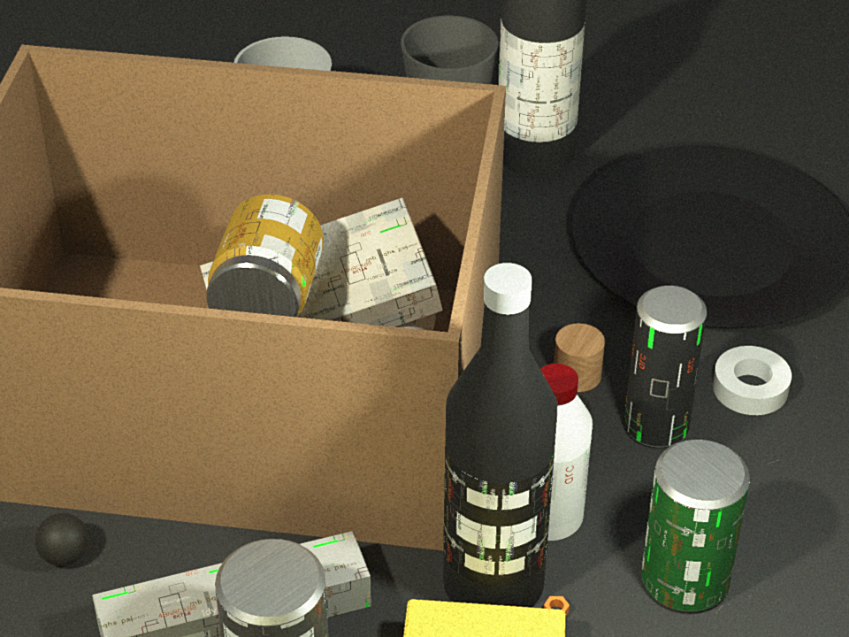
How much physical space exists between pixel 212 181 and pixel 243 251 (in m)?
0.21

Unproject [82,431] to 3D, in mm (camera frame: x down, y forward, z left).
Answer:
(84, 1317, 253)

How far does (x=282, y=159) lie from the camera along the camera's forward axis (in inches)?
58.74

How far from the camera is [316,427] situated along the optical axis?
1.28m

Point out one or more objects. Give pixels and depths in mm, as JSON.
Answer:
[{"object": "jar", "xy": [266, 257], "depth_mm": 1320}]

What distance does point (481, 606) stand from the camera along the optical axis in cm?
126.8

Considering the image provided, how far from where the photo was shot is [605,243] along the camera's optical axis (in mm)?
1599

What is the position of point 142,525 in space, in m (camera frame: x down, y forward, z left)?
(0.160, 1.369, 0.217)

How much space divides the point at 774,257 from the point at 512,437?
0.51 m

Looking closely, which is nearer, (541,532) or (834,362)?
(541,532)

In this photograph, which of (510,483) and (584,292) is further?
(584,292)

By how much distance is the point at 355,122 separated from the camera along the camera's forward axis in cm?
145.5

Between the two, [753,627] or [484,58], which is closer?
[753,627]

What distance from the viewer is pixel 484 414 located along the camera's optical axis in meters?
1.17

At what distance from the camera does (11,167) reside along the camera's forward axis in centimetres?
144.1

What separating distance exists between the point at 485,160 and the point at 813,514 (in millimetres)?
375

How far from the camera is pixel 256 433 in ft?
4.24

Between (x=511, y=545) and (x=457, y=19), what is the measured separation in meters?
0.64
